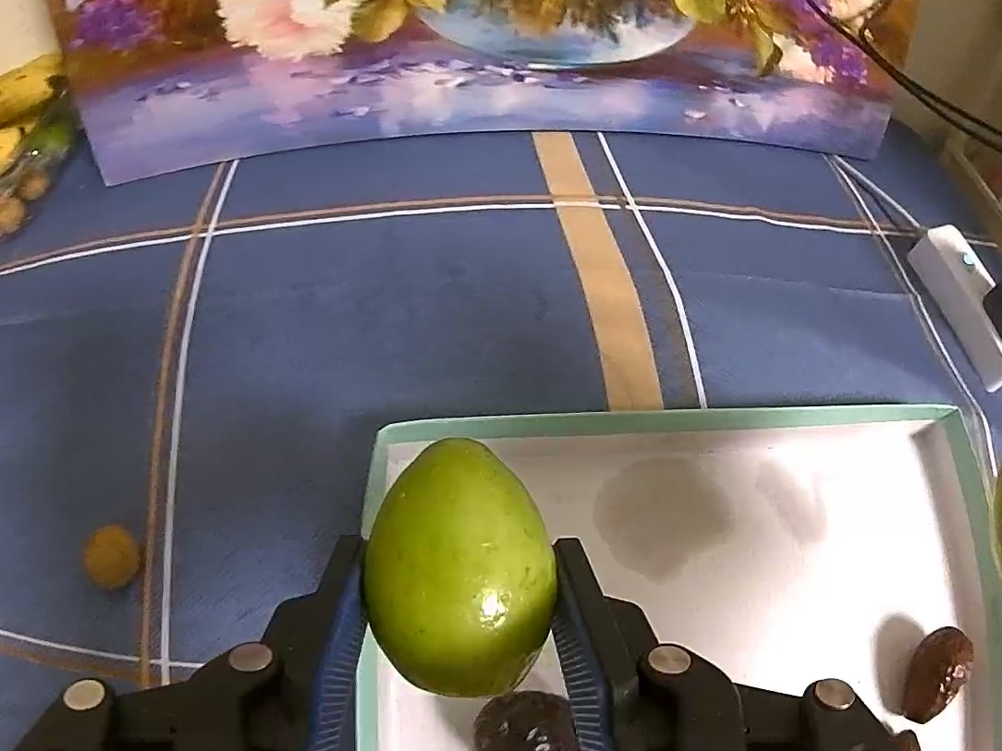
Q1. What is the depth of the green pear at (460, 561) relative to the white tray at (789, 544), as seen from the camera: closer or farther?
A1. Closer.

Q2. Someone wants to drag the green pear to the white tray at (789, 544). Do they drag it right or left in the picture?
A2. Right.

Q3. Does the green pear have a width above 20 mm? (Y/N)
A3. Y.

